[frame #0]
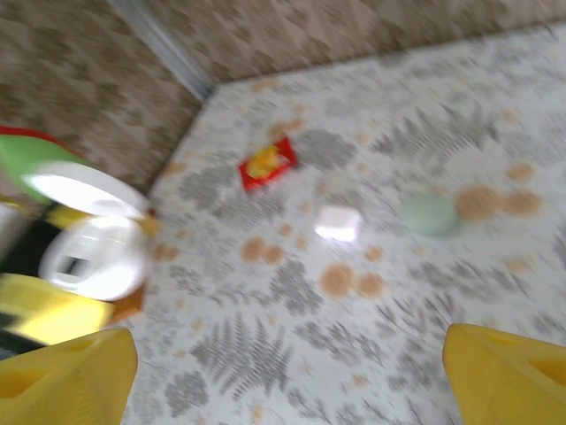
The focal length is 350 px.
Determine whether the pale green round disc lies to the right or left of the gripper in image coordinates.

Right.

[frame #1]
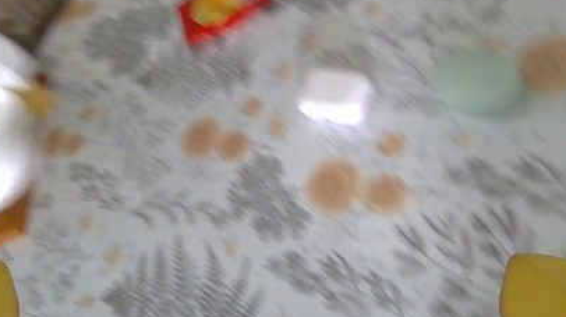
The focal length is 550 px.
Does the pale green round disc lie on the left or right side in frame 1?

Right.

